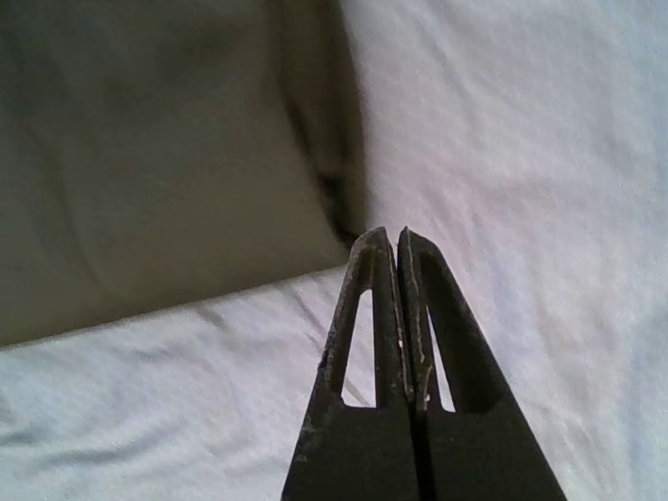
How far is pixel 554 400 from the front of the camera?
264 mm

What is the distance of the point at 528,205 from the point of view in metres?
0.237

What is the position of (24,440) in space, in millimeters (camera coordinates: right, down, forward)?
(-188, 116, 322)

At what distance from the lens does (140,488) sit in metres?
0.323

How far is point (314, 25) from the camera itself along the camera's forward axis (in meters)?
0.207

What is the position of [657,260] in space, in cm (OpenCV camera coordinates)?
(14.8, 0.4, 23.6)

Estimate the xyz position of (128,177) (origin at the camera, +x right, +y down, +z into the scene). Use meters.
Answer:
(-0.079, -0.028, 0.207)

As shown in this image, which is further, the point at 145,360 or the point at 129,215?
the point at 145,360

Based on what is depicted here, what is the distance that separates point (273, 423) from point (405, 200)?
0.146m

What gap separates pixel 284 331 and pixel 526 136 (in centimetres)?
15.1

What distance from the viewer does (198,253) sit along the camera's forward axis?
21.9 cm

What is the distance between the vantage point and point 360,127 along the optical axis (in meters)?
0.228

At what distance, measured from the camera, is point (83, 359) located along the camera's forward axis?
30.0 centimetres

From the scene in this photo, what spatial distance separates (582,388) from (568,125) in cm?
13.0

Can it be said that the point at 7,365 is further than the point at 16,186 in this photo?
Yes

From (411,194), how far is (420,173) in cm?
1.1

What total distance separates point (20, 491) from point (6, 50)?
27.4 cm

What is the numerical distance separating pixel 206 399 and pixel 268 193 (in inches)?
5.85

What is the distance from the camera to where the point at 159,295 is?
235mm

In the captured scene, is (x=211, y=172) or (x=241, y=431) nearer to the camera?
(x=211, y=172)

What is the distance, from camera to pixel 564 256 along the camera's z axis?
242 millimetres
